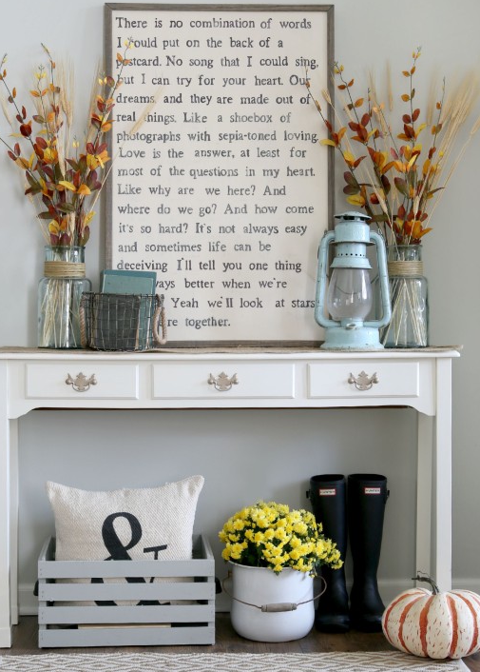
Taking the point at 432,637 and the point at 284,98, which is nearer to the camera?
the point at 432,637

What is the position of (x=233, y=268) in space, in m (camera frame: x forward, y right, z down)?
(2.83, -0.02, -0.23)

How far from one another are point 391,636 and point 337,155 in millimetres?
1542

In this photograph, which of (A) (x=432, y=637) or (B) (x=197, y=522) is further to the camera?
(B) (x=197, y=522)

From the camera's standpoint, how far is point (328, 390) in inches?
101

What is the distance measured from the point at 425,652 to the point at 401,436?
76cm

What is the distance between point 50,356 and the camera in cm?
250

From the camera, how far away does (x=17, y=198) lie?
2803 millimetres

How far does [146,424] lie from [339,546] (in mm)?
757

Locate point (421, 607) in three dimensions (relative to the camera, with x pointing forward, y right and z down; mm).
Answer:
(2378, 512, 765)

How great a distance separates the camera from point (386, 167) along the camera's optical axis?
2.73 m

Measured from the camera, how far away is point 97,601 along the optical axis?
8.31 feet

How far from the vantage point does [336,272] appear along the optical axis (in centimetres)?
271

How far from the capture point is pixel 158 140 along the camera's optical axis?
2.82m

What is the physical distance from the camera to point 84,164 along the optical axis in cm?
273

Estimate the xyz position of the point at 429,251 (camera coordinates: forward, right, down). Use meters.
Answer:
(2.89, 0.65, -0.29)

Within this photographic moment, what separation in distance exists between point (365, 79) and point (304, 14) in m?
0.30

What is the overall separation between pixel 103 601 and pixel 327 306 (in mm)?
1143

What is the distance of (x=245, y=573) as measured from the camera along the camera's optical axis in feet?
8.36

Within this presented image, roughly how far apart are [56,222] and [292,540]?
1.25 metres
